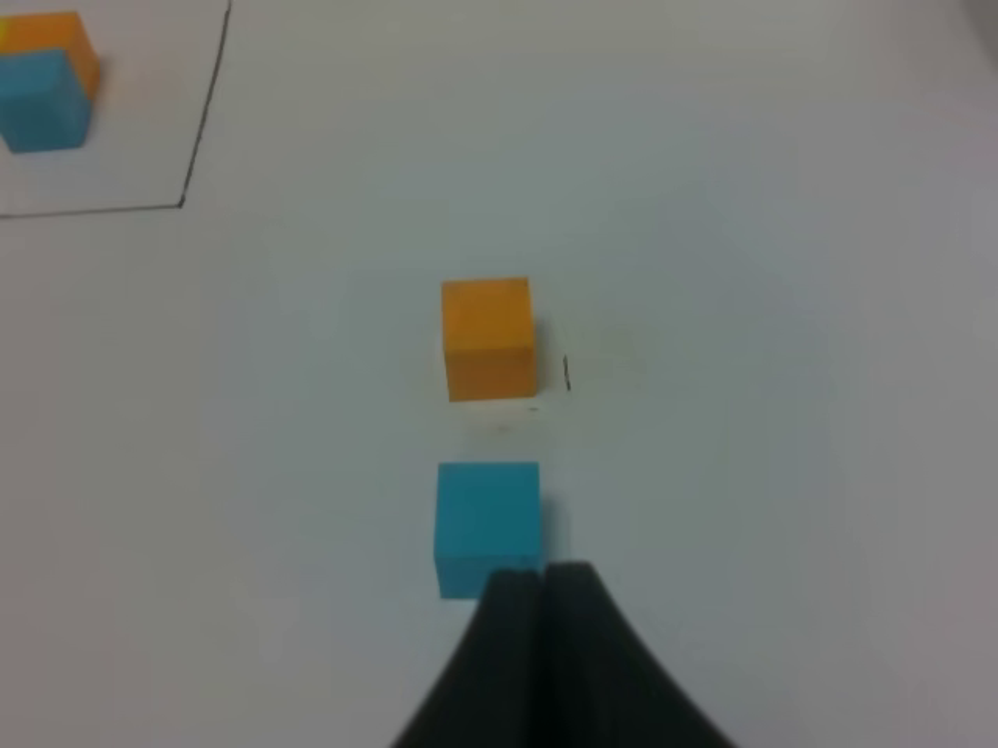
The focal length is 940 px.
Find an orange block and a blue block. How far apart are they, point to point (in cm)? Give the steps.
Orange block: pixel (490, 359), depth: about 40.9 cm
Blue block: pixel (487, 499), depth: about 36.4 cm
Offset across the image: about 5.6 cm
Depth offset = 40.9 - 36.4 = 4.5 cm
Straight-line distance = sqrt(offset across the image^2 + depth offset^2) = sqrt(5.6^2 + 4.5^2) = 7.2 cm
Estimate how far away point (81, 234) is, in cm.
50.3
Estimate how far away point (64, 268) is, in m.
0.488
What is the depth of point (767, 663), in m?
0.351
